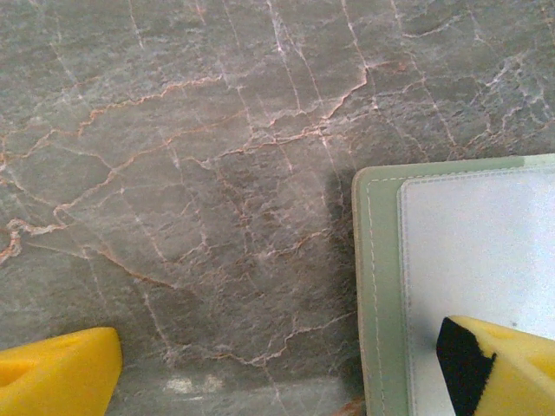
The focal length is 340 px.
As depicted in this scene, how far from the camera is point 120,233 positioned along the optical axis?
0.094 meters

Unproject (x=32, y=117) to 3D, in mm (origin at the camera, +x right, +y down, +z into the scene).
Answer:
(-63, -24, 89)

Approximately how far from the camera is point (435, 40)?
101mm

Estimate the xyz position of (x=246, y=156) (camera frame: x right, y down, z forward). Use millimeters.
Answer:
(-8, -15, 97)

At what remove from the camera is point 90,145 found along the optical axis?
0.091 m

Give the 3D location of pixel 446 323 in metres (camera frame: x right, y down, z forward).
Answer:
(0.046, 0.030, 0.089)

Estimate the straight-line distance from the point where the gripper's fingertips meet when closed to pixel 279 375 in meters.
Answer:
0.018

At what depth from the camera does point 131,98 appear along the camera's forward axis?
0.092 metres

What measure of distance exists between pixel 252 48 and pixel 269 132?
0.078ft

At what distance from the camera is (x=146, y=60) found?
9.1cm

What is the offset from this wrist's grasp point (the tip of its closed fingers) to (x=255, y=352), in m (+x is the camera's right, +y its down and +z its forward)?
(-0.007, 0.008, 0.007)

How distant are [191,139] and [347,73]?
0.049m

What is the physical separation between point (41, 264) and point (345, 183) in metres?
0.088

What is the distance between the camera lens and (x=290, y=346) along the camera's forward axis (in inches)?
4.03

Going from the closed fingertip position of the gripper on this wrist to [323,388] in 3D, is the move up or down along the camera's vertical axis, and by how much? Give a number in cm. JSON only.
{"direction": "down", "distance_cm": 2.1}

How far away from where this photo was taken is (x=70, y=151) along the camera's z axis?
9.1 cm

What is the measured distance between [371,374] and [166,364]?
61 millimetres

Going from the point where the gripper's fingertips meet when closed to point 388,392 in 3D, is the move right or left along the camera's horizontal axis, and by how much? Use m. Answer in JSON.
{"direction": "right", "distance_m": 0.034}

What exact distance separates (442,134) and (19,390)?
0.120 metres

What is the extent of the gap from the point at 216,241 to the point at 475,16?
10.3cm

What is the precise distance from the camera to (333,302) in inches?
4.05

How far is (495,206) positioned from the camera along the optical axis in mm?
101
